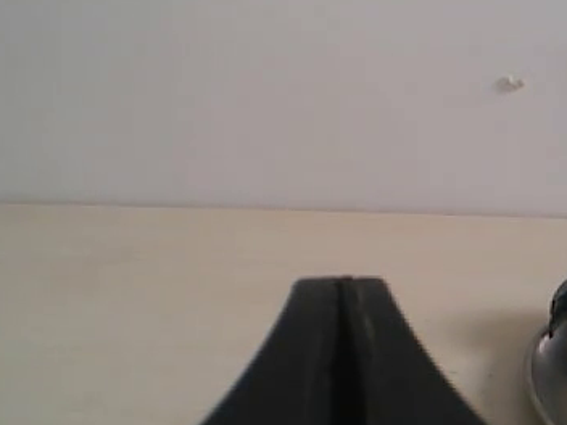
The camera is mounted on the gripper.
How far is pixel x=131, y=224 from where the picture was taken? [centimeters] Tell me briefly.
The depth of pixel x=131, y=224 is 67.7 cm.
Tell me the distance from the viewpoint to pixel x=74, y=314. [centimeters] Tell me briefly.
From the viewpoint of this photo, pixel x=74, y=314 is 55.8 cm away.
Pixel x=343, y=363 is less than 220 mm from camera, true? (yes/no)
Yes
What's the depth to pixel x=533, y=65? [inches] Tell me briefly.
Seen from the camera, pixel x=533, y=65 lies at a depth of 24.3 in.
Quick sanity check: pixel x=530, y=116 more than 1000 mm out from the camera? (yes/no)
No
